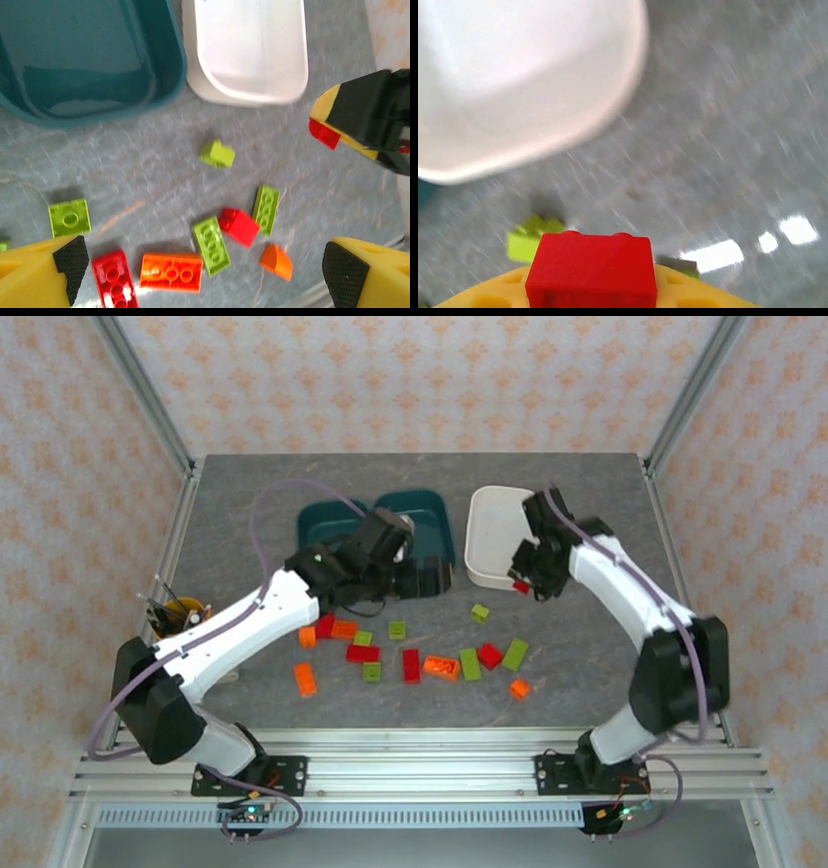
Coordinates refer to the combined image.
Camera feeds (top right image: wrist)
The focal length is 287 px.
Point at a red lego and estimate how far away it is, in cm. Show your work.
Pixel: (591, 282)
Edge pixels: (526, 291), (656, 291)
Apparent size = 656 - 526 = 130 px
Actual size ~ 2.9 cm
Depth = focal length * actual size / apparent size = 287 * 2.9 / 130 = 6.4 cm
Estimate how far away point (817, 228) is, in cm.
17.4
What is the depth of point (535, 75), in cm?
19.5
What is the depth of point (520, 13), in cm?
18.8
